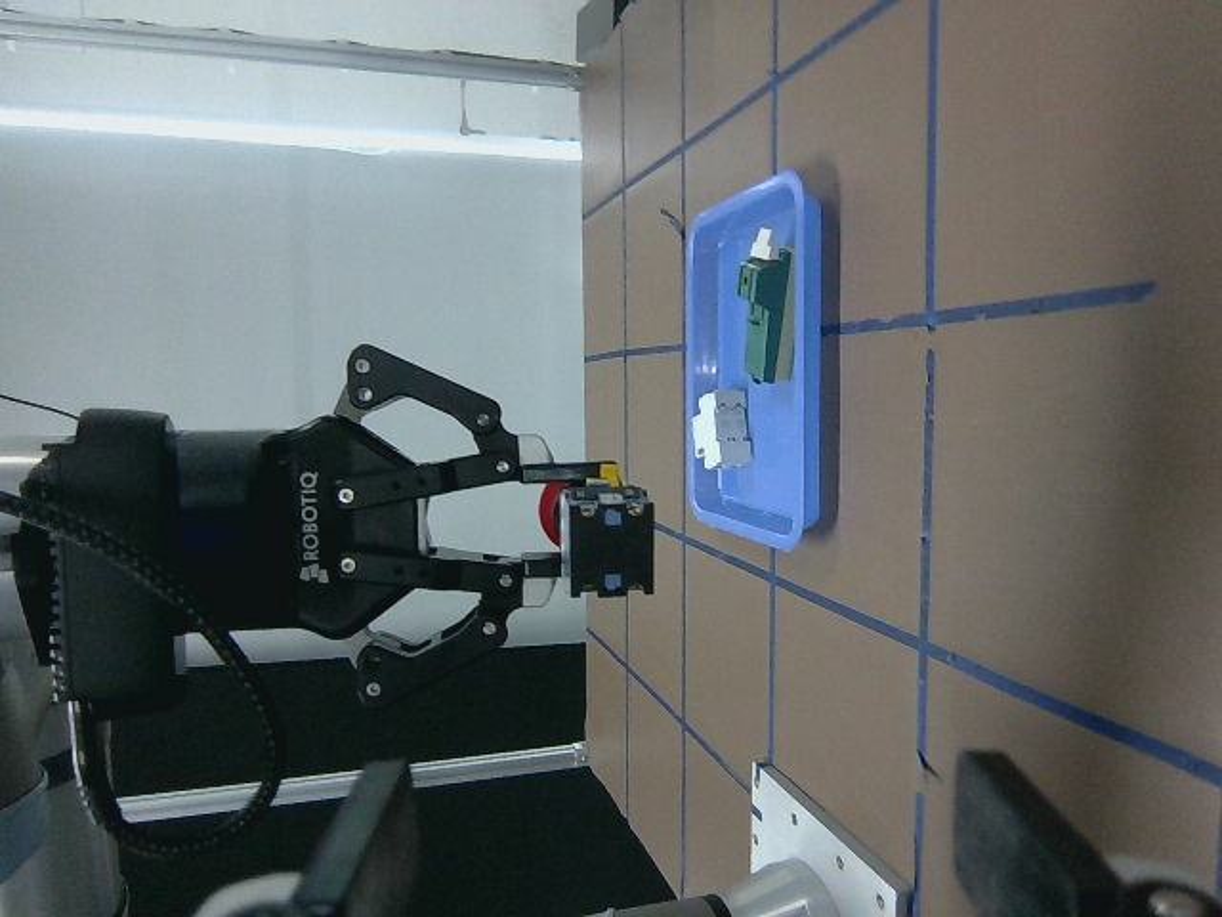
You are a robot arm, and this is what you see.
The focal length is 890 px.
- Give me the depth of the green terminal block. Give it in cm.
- 79.5 cm.
